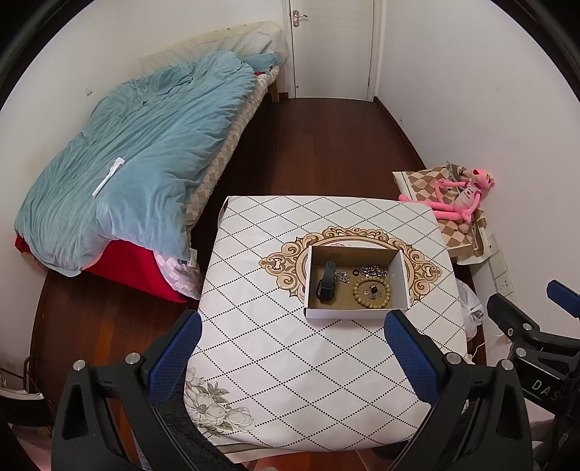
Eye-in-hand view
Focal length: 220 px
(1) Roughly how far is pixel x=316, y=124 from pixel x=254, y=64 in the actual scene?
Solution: ~73.1 cm
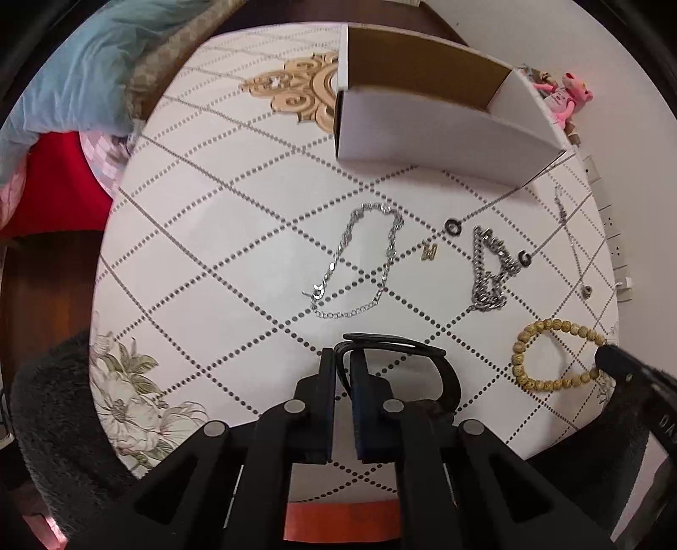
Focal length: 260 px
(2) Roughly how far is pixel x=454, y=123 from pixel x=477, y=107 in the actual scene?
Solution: ~14.9 cm
